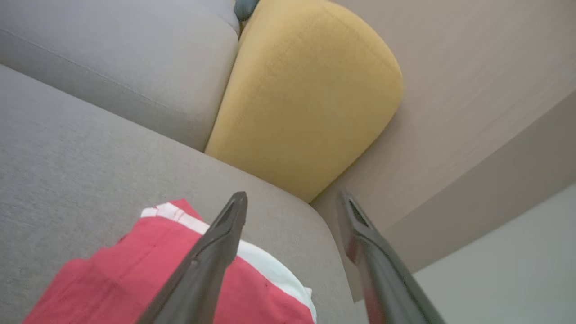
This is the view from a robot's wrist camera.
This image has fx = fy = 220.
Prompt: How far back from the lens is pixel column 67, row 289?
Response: approximately 0.117 m

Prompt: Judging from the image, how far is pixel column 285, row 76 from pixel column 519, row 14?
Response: approximately 0.418 m

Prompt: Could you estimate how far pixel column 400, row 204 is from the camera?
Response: approximately 0.421 m

